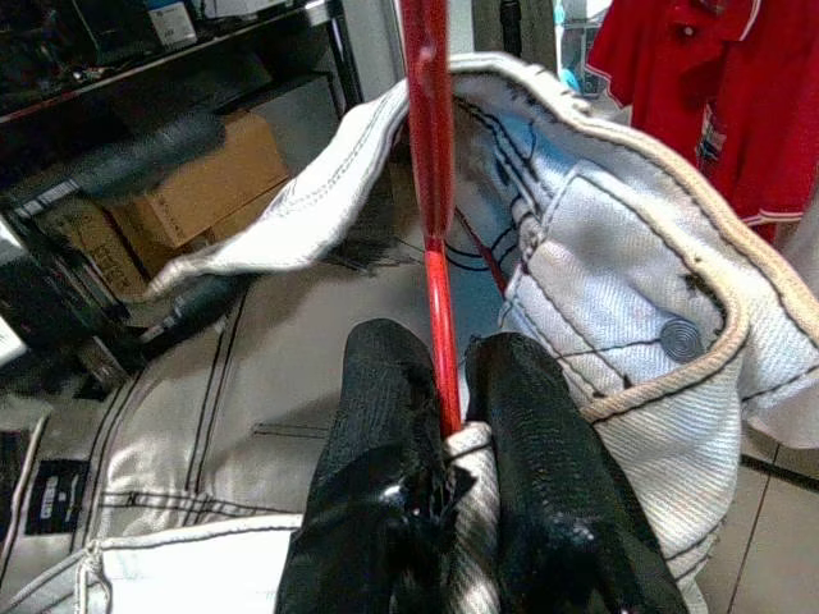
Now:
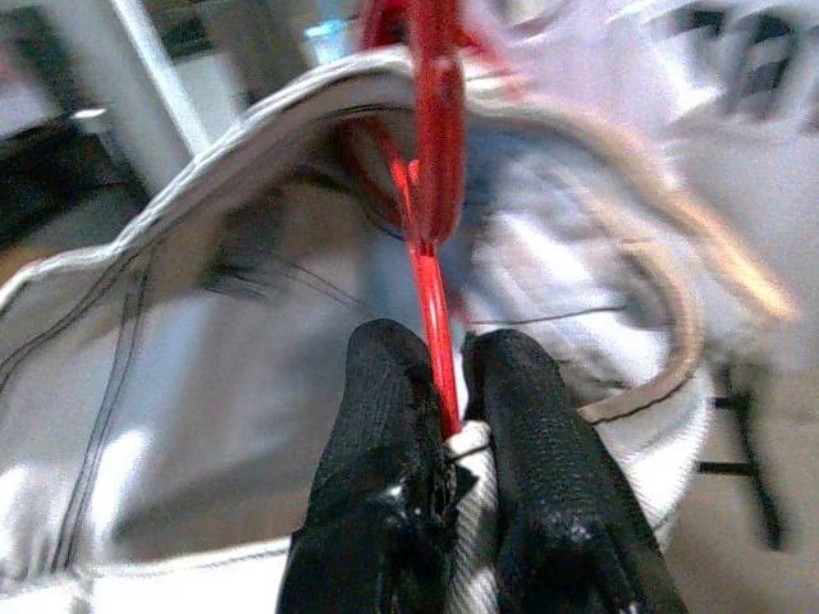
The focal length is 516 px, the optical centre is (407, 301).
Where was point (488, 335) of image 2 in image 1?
on the gripper
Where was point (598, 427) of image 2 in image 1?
on the gripper
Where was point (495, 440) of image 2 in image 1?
on the gripper
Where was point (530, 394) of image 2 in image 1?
on the gripper
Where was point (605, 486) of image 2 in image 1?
on the gripper
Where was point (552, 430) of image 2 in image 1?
on the gripper
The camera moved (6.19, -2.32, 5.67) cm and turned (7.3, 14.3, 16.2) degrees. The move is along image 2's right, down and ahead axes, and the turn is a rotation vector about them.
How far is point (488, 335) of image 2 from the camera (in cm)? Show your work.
Same point in image 1: it moves with the camera, so can't triangulate
Depth by eye ≈ 8.8 cm
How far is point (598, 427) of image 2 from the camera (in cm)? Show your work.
Same point in image 1: it moves with the camera, so can't triangulate
Depth by eye ≈ 8.6 cm
